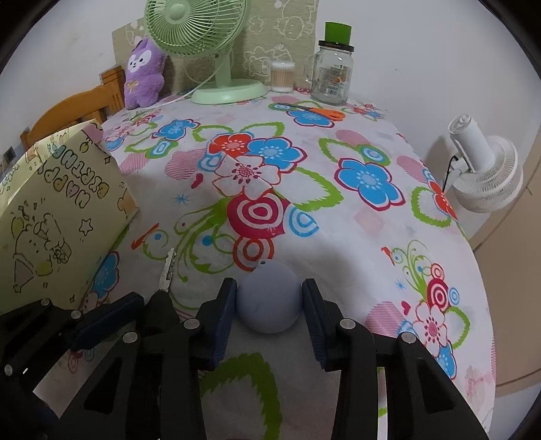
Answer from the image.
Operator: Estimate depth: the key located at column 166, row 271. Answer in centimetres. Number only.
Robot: 13.3
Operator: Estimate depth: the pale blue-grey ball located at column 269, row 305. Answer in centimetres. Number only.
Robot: 10.8
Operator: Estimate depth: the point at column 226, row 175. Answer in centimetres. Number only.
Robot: 19.7
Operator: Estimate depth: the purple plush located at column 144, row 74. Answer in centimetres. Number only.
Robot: 33.7
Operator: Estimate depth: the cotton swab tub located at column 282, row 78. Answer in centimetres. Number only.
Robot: 37.8
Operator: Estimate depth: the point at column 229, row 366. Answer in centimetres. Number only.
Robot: 9.9
